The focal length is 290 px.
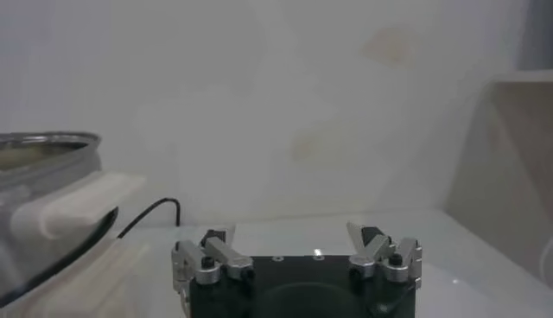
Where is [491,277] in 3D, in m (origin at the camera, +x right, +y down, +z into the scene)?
(0.285, 0.152, 0.378)

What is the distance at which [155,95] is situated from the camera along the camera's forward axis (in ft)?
1.66

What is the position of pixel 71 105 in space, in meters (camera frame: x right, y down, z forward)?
(-0.372, -0.105, 0.505)

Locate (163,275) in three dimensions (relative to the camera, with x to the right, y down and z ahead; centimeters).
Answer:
(-16.9, 16.3, 41.6)

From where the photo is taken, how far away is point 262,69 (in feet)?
1.64

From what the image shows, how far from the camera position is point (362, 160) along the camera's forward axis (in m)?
0.56

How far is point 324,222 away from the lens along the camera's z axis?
0.55 meters

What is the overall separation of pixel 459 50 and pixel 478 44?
36 mm

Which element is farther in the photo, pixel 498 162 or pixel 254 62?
pixel 498 162

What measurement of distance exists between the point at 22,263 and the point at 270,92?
0.41m

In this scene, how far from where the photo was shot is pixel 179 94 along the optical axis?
50.5 centimetres

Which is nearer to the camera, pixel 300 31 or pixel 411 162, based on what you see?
pixel 300 31

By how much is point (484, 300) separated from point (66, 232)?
398mm

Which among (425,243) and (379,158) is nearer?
(425,243)

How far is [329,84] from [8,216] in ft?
1.52

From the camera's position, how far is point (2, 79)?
0.49 meters

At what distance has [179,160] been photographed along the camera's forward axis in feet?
1.75

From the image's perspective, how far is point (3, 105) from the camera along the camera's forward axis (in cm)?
49.9

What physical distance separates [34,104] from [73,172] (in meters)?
0.42

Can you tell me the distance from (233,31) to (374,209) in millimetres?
432

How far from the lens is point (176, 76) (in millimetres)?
496
